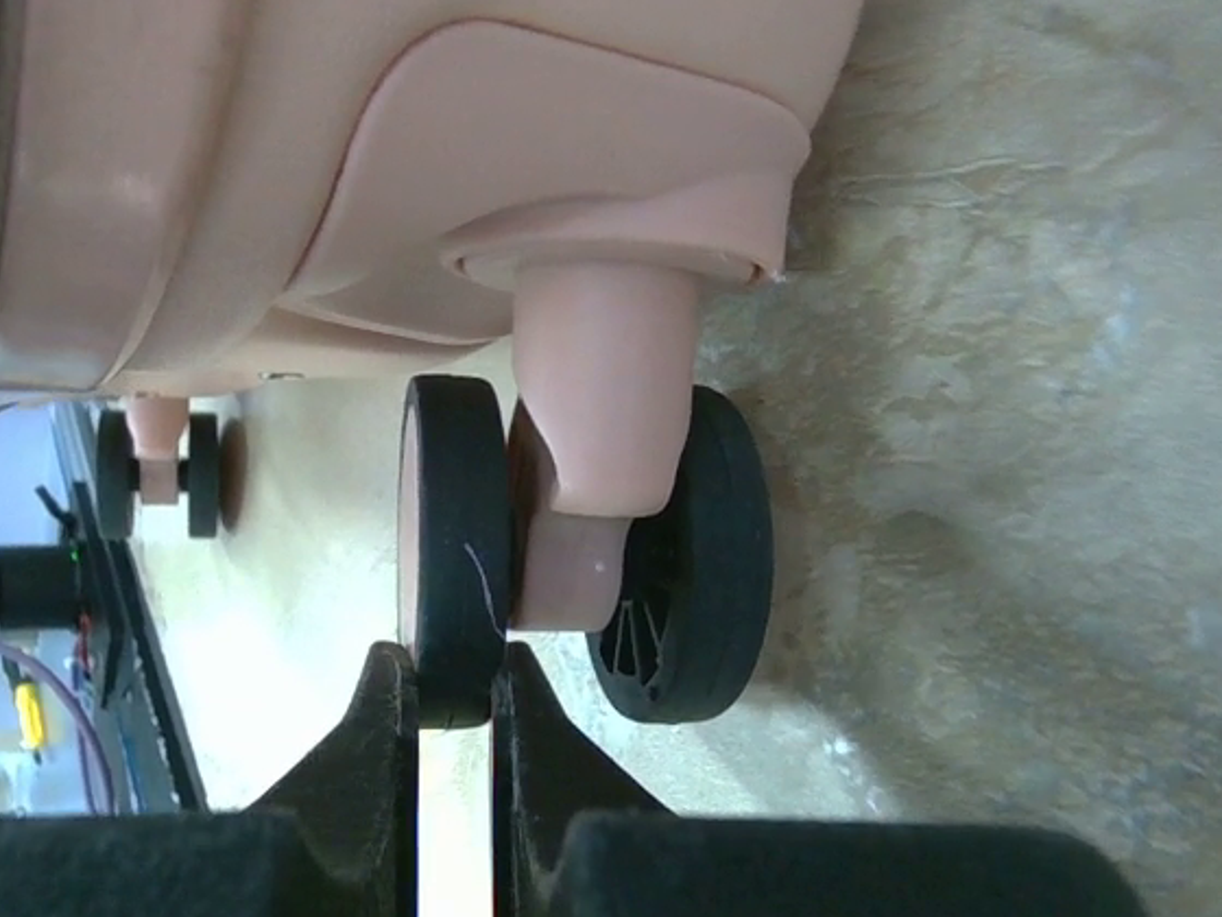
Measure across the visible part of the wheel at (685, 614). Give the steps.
True size ~ 4.6 cm
Edge pixels: (643, 721), (754, 441)
Size in pixels = sqrt((754 - 643)**2 + (721 - 441)**2) = 301 px
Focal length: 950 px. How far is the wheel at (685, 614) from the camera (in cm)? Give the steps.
Depth = focal length * true size / size in pixels = 950 * 4.6 / 301 = 14.5 cm
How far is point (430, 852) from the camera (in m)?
0.068
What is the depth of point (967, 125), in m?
0.121
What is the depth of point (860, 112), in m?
0.134
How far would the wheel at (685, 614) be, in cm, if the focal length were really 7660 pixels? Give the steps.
Depth = focal length * true size / size in pixels = 7660 * 4.6 / 301 = 117.1 cm
